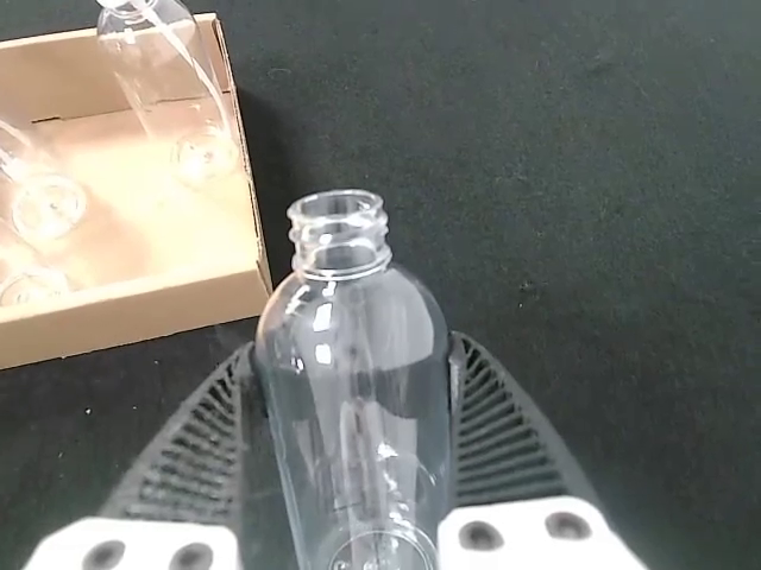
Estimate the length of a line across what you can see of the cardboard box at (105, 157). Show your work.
True size ≈ 16.5 cm
Opposite edges: (83, 31), (138, 340)
Apparent size = √((138 - 83)² + (340 - 31)²) = 314 px
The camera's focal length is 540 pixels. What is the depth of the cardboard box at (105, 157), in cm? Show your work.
Distance from the camera = focal length × true size / apparent size = 540 × 16.5 / 314 = 28.4 cm
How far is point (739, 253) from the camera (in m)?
0.28
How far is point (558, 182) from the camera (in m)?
0.30
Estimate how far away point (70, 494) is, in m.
0.23
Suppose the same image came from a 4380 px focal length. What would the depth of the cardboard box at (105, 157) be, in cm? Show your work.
Distance from the camera = focal length × true size / apparent size = 4380 × 16.5 / 314 = 230.2 cm
